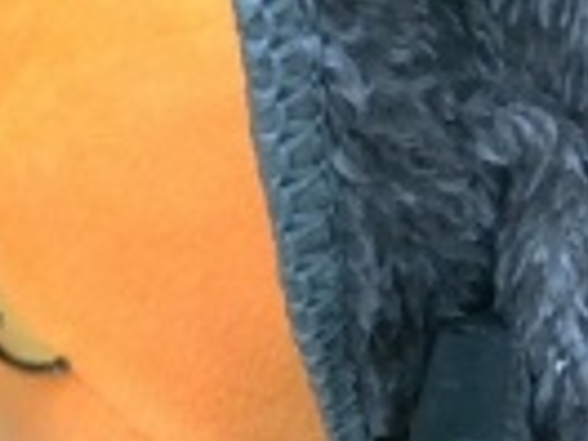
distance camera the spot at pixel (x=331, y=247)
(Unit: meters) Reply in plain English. The range from the camera to the spot at pixel (x=331, y=247) is 0.092m.
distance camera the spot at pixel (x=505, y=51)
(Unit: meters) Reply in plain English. The range from the camera to the spot at pixel (x=505, y=51) is 0.100m.
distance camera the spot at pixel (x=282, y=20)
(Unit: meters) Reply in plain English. The range from the camera to the spot at pixel (x=282, y=20) is 0.089m.
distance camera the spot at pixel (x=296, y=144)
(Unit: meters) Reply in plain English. The range from the camera to the spot at pixel (x=296, y=144) is 0.090m.
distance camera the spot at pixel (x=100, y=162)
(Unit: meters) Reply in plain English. The range from the camera to the spot at pixel (x=100, y=162) is 0.129m.
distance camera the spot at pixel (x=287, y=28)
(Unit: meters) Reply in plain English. The range from the camera to the spot at pixel (x=287, y=28) is 0.089m.
